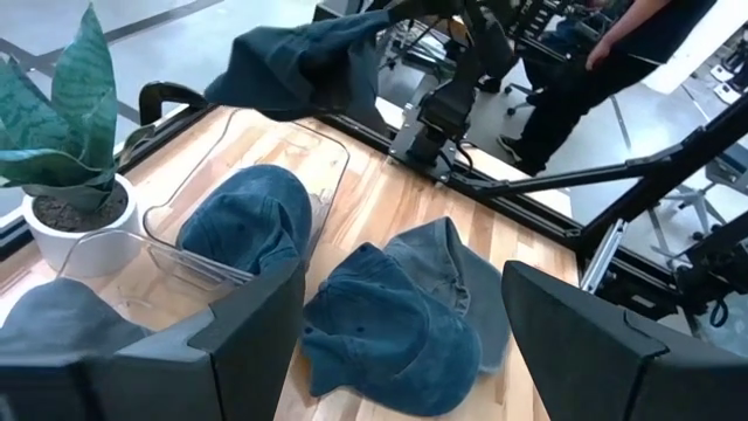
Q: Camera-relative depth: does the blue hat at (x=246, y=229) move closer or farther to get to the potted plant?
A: closer
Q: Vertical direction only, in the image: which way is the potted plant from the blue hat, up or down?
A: up
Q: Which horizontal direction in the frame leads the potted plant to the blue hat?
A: right
